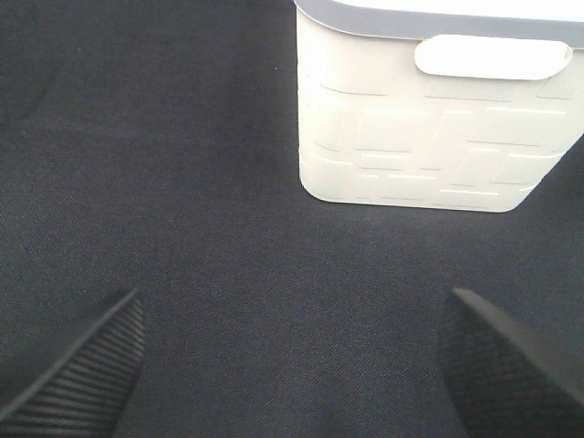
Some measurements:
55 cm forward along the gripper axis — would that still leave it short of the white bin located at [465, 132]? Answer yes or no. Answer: No.
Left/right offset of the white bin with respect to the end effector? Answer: Should be 13.0 cm right.
